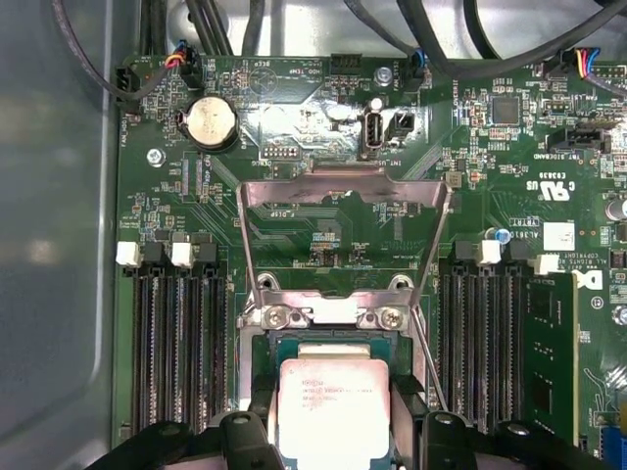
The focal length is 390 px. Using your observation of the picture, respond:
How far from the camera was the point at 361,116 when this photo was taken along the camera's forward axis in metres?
0.164

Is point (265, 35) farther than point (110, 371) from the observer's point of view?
Yes

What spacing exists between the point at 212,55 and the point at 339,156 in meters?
0.070

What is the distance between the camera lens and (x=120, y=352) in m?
0.159

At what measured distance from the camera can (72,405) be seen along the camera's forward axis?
13.8cm

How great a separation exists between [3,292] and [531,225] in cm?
18.9

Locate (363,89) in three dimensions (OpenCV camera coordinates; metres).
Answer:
(0.022, -0.064, 0.165)

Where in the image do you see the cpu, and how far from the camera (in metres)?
[333,405], 0.148 metres

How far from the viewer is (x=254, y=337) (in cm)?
15.9

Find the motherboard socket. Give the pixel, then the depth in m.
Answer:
[265, 347], 0.160 m

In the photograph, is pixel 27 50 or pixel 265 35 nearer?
pixel 27 50

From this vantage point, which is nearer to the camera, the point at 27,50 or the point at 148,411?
the point at 27,50

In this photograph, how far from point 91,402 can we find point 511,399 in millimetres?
168

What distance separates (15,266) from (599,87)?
22.8cm

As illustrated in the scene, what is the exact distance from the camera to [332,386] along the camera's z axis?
0.148 m

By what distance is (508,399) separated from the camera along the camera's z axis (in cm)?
15.7

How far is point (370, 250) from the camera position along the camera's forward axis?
6.39 inches

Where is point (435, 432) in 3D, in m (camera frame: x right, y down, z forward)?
(0.032, 0.050, 0.099)

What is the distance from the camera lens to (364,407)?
0.483ft
